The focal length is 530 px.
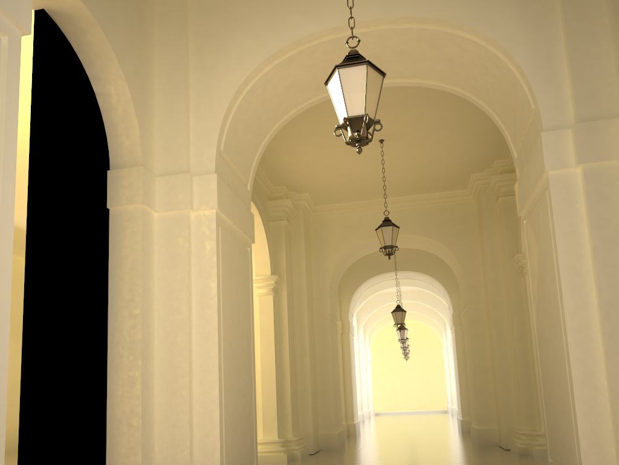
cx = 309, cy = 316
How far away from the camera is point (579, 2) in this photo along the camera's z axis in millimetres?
5512

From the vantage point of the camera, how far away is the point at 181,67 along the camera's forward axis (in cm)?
632

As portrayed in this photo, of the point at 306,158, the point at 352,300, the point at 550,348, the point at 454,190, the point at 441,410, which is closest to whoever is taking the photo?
the point at 550,348

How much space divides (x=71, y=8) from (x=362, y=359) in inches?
1079

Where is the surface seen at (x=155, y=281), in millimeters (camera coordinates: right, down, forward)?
(-1745, -399, 6005)

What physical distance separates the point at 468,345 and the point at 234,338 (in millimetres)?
9154

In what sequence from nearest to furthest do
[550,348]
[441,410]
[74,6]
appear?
[74,6] < [550,348] < [441,410]

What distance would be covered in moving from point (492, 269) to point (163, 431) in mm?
9493

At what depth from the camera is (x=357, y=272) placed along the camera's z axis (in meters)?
19.0

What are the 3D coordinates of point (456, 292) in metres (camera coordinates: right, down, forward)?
(5.04, -0.84, 18.20)

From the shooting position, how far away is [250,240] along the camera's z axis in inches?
288

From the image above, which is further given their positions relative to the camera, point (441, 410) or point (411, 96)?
point (441, 410)

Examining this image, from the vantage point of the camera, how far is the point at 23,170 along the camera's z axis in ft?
39.0

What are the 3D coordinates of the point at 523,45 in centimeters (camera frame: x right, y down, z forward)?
(229, -290, 566)

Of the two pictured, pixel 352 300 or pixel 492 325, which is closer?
pixel 492 325

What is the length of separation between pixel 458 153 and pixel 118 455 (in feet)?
31.7

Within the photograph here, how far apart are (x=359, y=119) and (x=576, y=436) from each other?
3601mm

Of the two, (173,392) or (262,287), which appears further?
(262,287)

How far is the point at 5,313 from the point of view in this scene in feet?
9.18

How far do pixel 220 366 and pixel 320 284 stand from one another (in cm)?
884

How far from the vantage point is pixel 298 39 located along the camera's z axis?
20.3ft

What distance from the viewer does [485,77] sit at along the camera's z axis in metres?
6.42

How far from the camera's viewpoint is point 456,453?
11.9 metres
